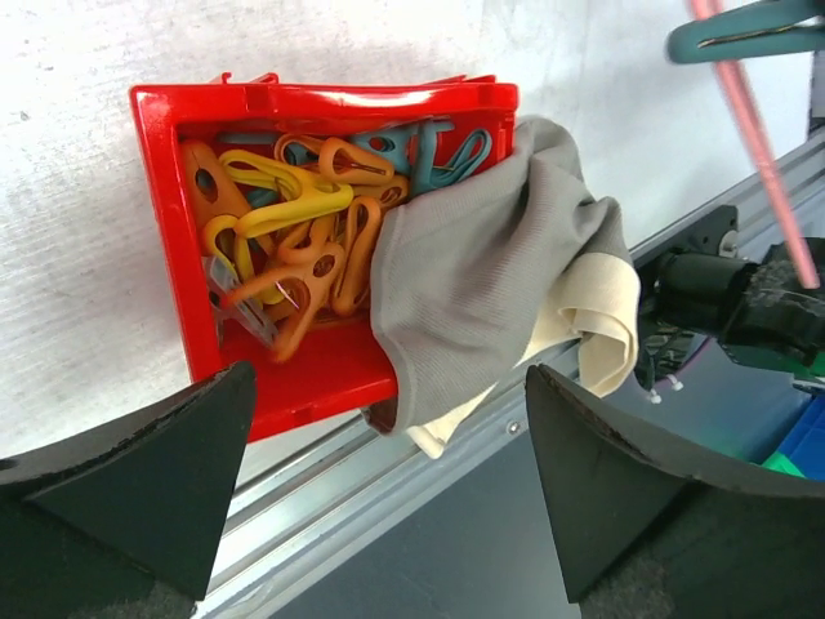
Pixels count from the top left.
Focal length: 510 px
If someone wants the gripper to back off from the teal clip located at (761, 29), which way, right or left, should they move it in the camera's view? left
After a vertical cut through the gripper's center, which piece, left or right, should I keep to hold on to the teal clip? right
